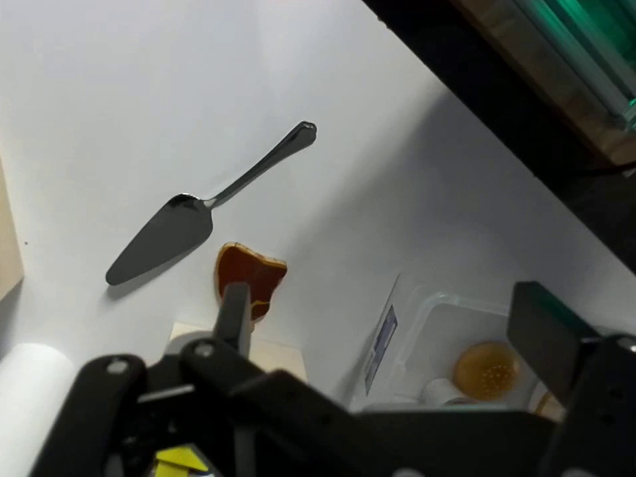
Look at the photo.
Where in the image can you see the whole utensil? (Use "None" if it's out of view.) (165, 236)
